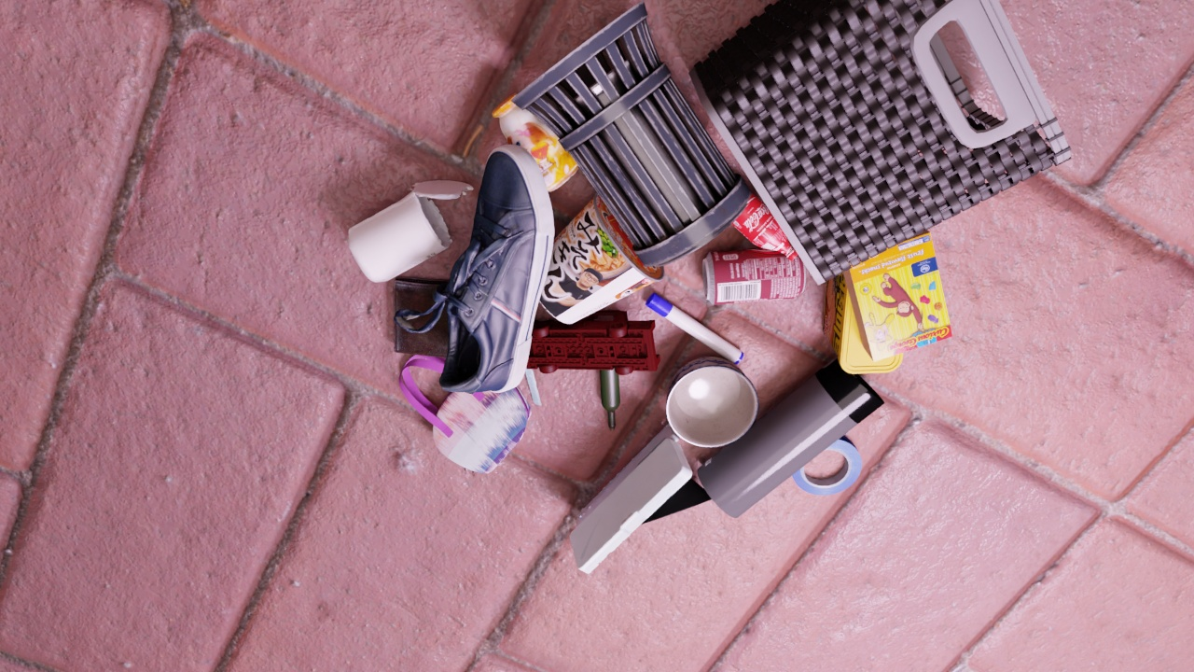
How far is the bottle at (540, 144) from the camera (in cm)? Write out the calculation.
Opposite edges: (502, 103), (567, 181)
True size ≈ 11.3 cm
Apparent size = √((567 - 502)² + (181 - 103)²) = 102 px
Focal length ≈ 860 px
Distance = focal length × true size / apparent size = 860 × 11.3 / 102 = 95.3 cm
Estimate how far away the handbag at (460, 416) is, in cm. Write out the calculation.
Opposite edges: (399, 379), (525, 429)
True size ≈ 17.3 cm
Apparent size = √((525 - 399)² + (429 - 379)²) = 136 px
Distance = focal length × true size / apparent size = 860 × 17.3 / 136 = 109.4 cm
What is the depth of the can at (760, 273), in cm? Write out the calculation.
Opposite edges: (703, 278), (804, 271)
True size ≈ 12.1 cm
Apparent size = √((804 - 703)² + (278 - 271)²) = 101 px
Distance = focal length × true size / apparent size = 860 × 12.1 / 101 = 103.0 cm
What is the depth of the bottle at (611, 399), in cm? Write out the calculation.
Opposite edges: (609, 369), (611, 429)
True size ≈ 7.7 cm
Apparent size = √((611 - 609)² + (429 - 369)²) = 60 px
Distance = focal length × true size / apparent size = 860 × 7.7 / 60 = 110.4 cm
